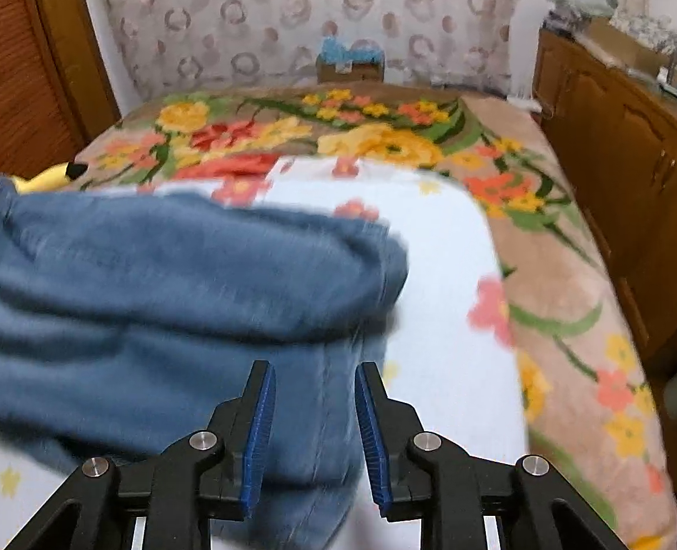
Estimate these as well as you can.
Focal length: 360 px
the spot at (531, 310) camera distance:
506 mm
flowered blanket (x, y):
(376, 139)
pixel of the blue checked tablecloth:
blue checked tablecloth not visible
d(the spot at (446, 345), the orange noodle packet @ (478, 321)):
orange noodle packet not found
